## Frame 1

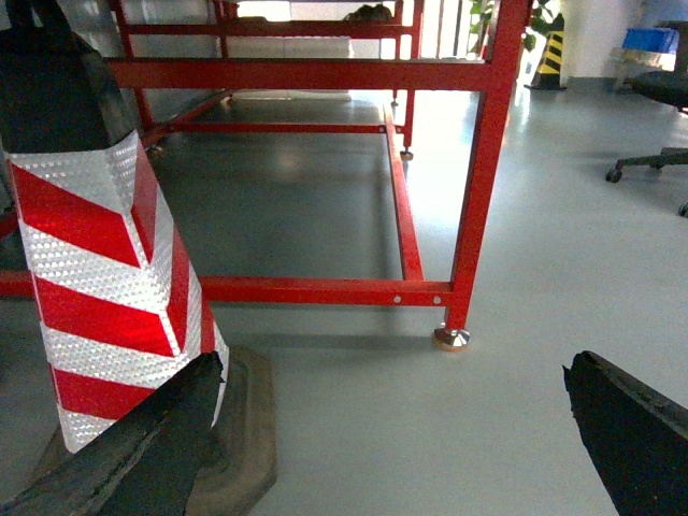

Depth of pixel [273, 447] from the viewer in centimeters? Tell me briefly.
The scene depth at pixel [273, 447] is 70.0cm.
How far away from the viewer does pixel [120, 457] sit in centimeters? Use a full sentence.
From where the picture was taken, pixel [120, 457] is about 6.7cm away.
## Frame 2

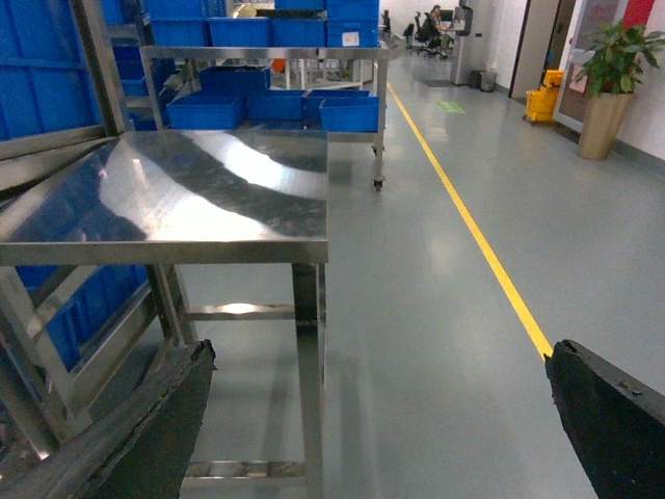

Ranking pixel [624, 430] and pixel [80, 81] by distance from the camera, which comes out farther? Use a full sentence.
Depth comparison of pixel [624, 430] and pixel [80, 81]: the farther is pixel [80, 81].
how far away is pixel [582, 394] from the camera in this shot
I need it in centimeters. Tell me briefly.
Pixel [582, 394] appears at a camera distance of 8.7cm.
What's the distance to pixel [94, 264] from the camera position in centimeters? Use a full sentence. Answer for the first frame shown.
The distance from the camera to pixel [94, 264] comes out to 47.6cm.
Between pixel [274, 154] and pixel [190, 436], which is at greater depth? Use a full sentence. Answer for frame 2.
Of pixel [274, 154] and pixel [190, 436], the one with the larger depth is pixel [274, 154].
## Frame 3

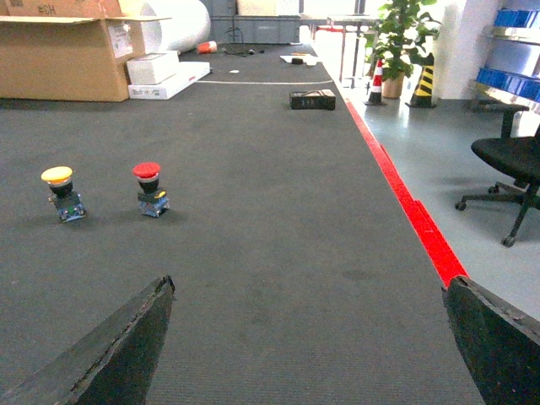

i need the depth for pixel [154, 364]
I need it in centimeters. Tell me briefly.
Measured from the camera, pixel [154, 364] is 8.9cm away.
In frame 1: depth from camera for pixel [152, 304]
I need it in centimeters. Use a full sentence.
From where the picture was taken, pixel [152, 304] is about 50.8cm away.
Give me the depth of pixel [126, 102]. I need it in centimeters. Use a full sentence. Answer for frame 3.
From the look of it, pixel [126, 102] is 113.7cm from the camera.
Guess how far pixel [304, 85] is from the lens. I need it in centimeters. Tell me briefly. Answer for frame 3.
Pixel [304, 85] is at a depth of 138.2cm.
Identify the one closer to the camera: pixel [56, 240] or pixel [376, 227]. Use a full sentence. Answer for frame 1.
Looking at pixel [56, 240] and pixel [376, 227], what sits nearer the lens is pixel [56, 240].
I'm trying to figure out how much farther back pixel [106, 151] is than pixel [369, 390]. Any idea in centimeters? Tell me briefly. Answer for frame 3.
The extra depth of pixel [106, 151] over pixel [369, 390] is 47.8cm.
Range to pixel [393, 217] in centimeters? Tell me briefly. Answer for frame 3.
Pixel [393, 217] lies at roughly 54.4cm from the camera.
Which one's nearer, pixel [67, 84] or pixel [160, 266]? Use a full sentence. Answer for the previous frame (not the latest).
Of the two, pixel [67, 84] and pixel [160, 266], the one nearest the camera is pixel [67, 84].
